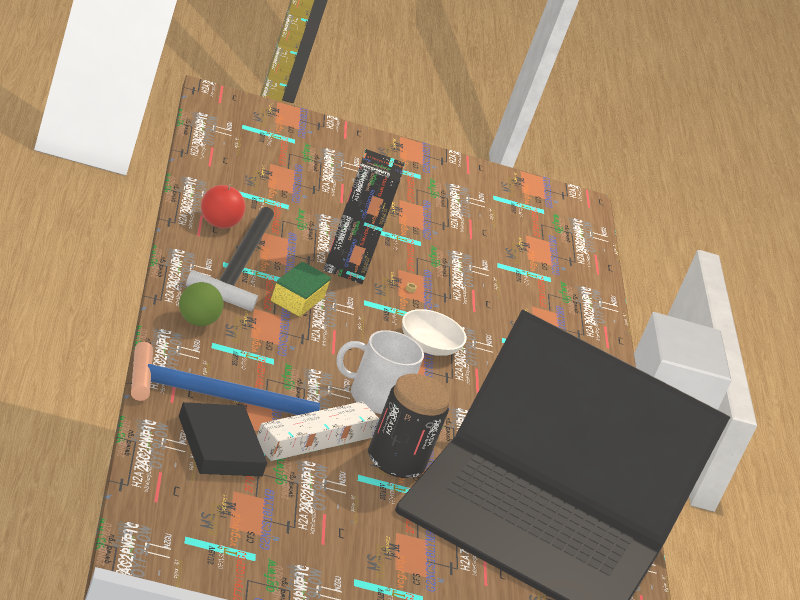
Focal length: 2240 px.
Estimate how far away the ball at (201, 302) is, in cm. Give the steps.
Real span ≈ 6.4 cm
Edges: (201, 282), (201, 325)
Span in the image = 325 − 282 = 43 px
Distance = focal length × real span / span in the image = 2240 × 6.4 / 43 = 333.4 cm
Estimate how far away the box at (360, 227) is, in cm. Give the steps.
Real span ≈ 21.2 cm
Edges: (343, 277), (385, 156)
Span in the image = √((385 − 343)² + (277 − 156)²) = 128 px
Distance = focal length × real span / span in the image = 2240 × 21.2 / 128 = 371.0 cm
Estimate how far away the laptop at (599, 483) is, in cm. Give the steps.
Real span ≈ 34.6 cm
Edges: (467, 412), (673, 524)
Span in the image = √((673 − 467)² + (524 − 412)²) = 234 px
Distance = focal length × real span / span in the image = 2240 × 34.6 / 234 = 331.2 cm
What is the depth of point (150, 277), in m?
3.456
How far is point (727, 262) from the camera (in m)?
5.759
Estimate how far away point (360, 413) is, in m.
3.261
